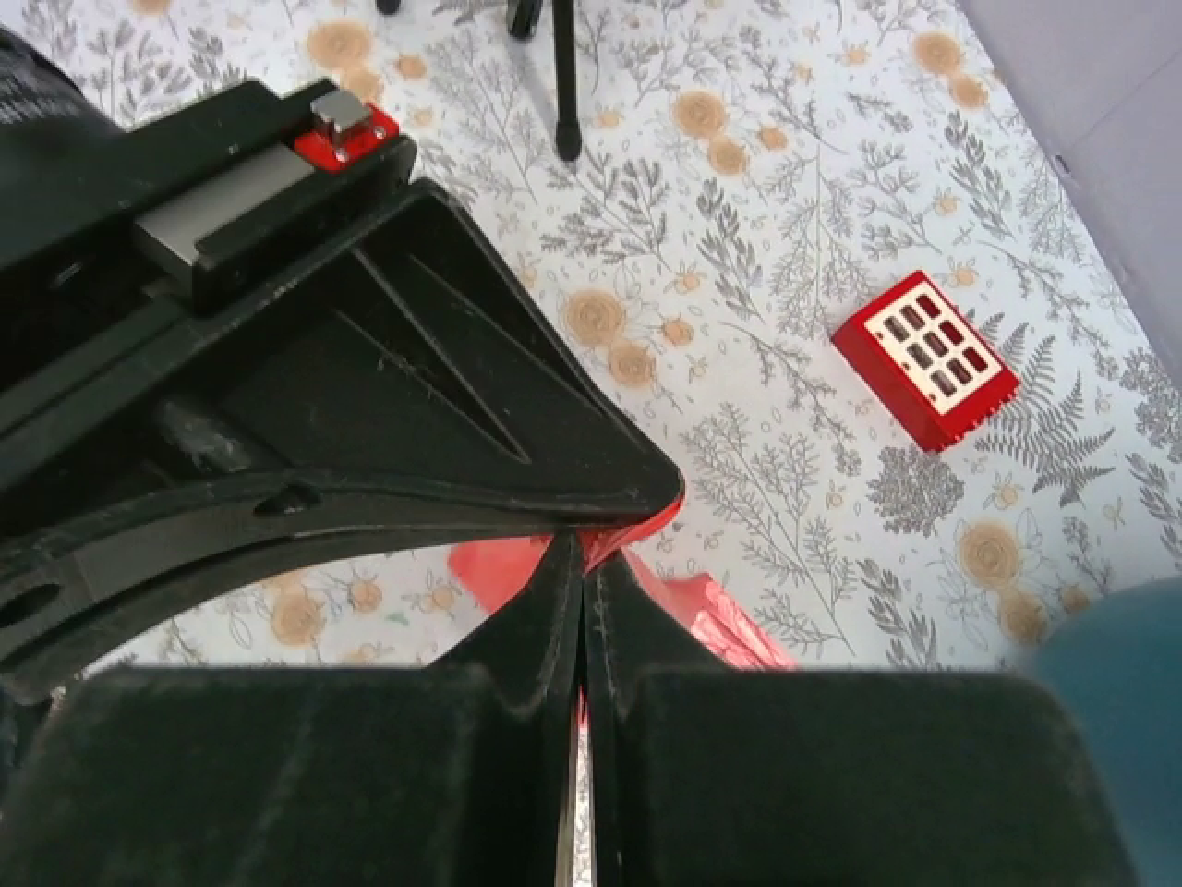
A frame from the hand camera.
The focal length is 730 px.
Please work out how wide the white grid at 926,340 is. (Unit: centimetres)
7.3 cm, roughly.
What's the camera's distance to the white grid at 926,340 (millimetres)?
About 448 mm from the camera.
